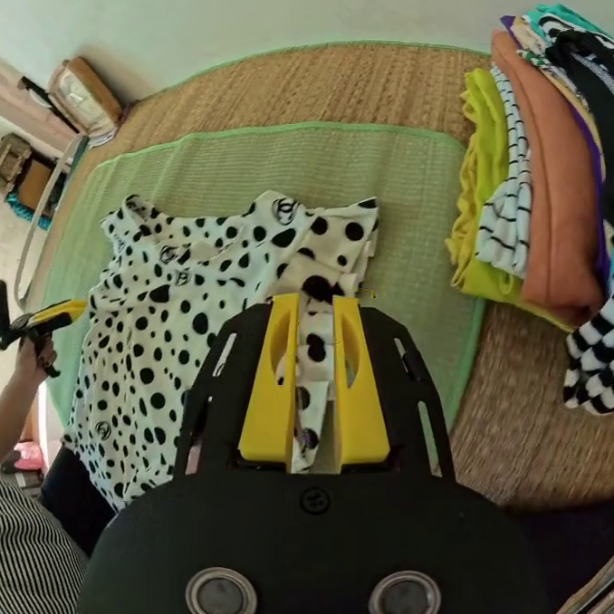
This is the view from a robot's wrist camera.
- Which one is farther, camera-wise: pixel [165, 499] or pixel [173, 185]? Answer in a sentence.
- The more distant is pixel [173, 185].
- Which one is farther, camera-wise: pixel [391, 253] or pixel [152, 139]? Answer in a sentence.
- The more distant is pixel [152, 139].
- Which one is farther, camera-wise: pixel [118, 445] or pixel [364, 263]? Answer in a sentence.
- The more distant is pixel [118, 445].
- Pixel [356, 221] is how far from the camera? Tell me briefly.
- Roughly 9.7 inches from the viewpoint.
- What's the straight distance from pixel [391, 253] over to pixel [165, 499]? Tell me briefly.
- Estimated: 10.2 inches.
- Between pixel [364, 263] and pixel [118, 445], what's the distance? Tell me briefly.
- roughly 19.5 inches
